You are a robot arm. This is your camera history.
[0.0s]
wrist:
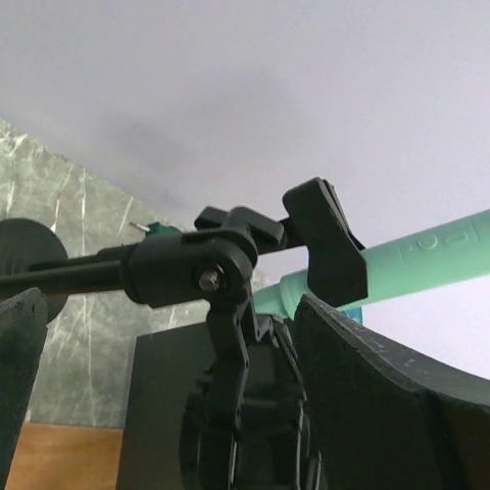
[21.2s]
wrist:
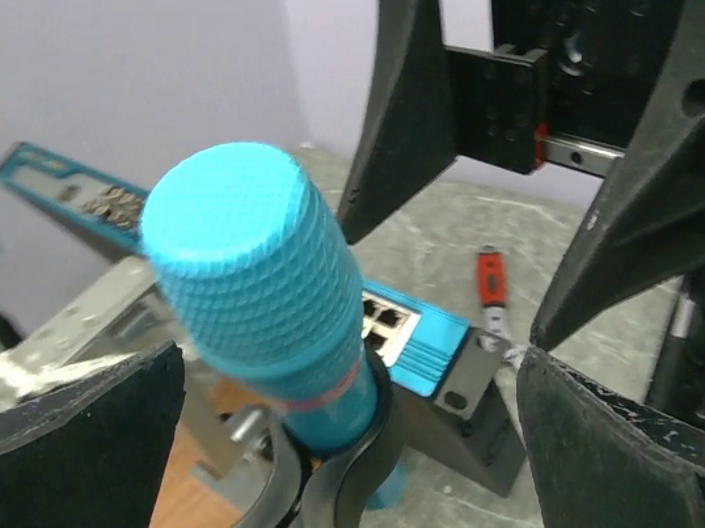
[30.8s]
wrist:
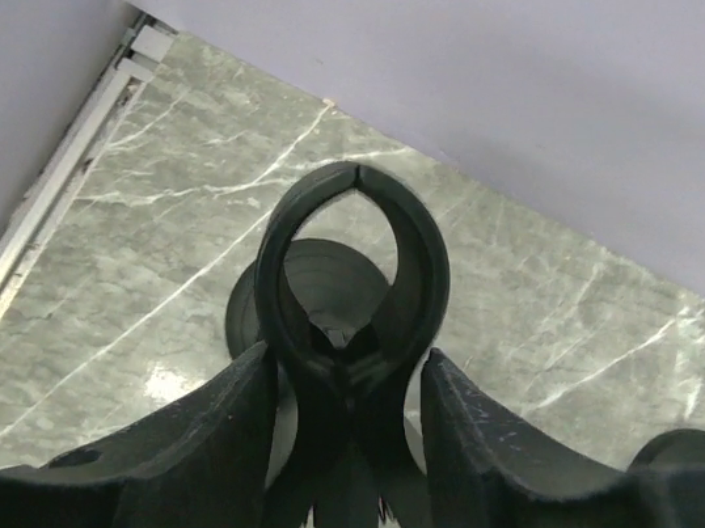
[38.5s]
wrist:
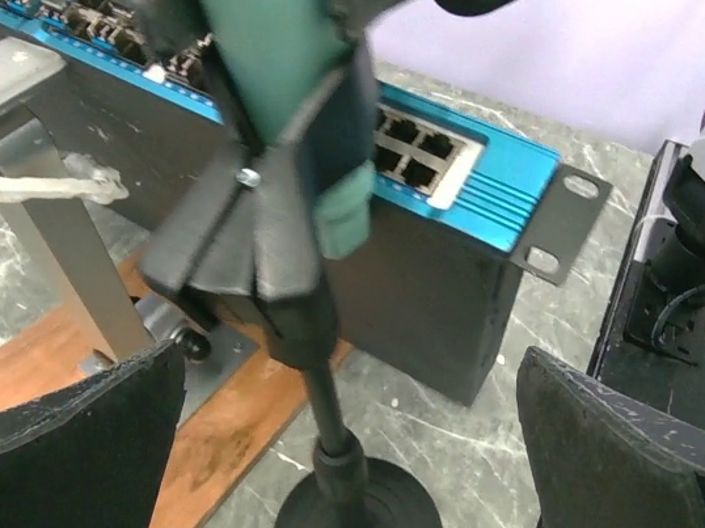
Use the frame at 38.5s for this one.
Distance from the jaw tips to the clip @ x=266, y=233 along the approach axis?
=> 0.5 cm
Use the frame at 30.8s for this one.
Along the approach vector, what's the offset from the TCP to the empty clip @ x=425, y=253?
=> 0.5 cm
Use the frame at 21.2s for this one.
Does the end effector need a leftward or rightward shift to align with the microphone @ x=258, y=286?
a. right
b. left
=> b
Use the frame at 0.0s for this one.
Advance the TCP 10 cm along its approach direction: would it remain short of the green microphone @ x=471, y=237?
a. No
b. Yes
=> a
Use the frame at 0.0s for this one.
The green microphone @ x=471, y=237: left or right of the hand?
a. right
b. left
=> a
